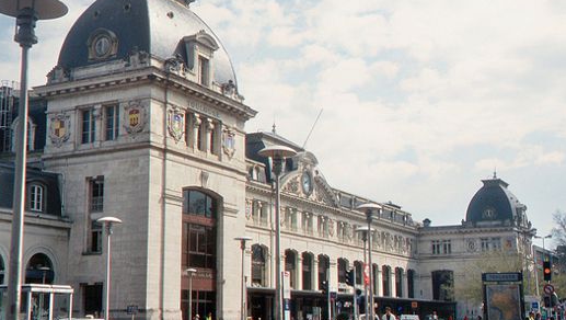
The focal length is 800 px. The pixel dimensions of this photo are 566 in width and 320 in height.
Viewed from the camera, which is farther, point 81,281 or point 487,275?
point 81,281

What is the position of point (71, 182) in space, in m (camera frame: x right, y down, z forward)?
(-12.34, 1.31, 46.38)

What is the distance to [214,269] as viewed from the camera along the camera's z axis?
162 ft

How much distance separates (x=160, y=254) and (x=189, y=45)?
1282cm

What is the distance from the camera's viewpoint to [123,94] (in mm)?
45289

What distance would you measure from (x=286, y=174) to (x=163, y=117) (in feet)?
106

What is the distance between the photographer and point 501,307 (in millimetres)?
37191

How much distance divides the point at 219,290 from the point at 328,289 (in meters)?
10.3

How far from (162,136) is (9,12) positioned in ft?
98.3

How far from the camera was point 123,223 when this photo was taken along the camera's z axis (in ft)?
145

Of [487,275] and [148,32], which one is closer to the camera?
[487,275]

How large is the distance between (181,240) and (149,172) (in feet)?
16.1

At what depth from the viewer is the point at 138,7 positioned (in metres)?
47.0

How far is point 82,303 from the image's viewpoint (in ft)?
147

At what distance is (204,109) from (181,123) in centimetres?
268

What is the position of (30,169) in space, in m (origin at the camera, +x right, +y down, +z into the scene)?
(-14.65, 0.54, 45.95)

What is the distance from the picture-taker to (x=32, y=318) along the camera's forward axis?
85.0 feet

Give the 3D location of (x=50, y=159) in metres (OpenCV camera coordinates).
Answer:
(-13.87, -0.03, 47.41)

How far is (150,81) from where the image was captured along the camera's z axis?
4434 centimetres

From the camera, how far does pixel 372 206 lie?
3064cm
